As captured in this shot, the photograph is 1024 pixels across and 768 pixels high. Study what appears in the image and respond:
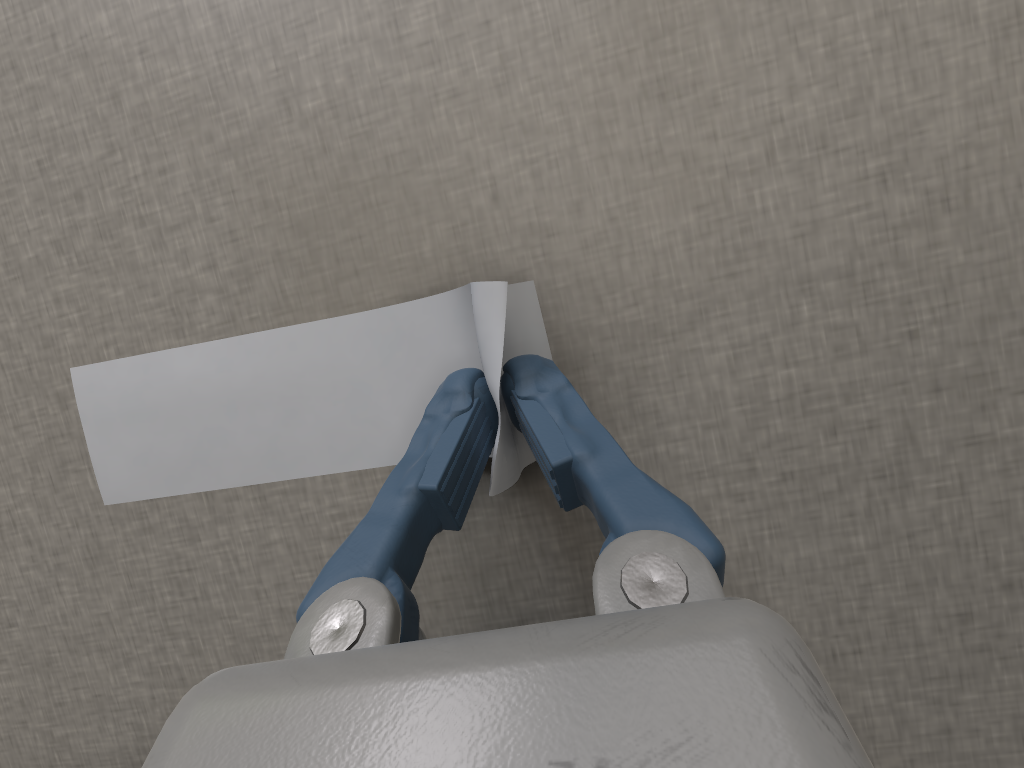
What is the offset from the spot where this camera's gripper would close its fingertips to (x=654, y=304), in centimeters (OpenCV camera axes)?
(4.8, -2.7, 1.0)

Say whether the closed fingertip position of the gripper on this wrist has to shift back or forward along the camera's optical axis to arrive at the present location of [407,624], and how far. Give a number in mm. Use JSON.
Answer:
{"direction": "back", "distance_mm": 51}

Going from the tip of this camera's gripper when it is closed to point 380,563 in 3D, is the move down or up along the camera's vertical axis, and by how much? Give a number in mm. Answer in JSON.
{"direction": "down", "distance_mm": 32}

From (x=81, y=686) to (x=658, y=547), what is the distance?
9.94 inches

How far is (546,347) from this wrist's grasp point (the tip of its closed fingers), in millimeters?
23

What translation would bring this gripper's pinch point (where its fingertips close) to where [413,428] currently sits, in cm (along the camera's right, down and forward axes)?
(-3.2, 1.4, 2.3)

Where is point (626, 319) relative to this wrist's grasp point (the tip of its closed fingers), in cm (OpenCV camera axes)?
(4.0, -2.3, 1.1)

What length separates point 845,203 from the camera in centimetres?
12.4

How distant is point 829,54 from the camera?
0.121 m

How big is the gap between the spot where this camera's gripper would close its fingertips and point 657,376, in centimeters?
5.2

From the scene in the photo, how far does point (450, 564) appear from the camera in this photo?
0.150m

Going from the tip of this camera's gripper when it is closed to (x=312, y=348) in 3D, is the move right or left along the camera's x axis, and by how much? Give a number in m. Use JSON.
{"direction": "left", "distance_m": 0.068}

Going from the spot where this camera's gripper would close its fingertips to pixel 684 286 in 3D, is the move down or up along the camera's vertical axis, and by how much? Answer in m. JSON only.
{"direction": "up", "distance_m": 0.033}

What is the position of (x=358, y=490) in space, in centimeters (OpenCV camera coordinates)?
(-5.6, 3.9, 15.1)

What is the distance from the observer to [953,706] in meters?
0.134

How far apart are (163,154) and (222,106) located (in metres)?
0.028

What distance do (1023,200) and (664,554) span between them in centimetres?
15.6

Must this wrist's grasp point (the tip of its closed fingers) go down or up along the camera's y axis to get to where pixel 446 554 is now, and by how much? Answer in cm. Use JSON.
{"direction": "down", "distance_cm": 5.9}

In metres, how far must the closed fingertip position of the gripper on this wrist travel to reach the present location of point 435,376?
0.029

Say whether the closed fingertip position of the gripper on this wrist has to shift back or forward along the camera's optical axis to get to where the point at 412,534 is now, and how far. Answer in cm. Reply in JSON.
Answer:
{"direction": "back", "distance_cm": 3.7}
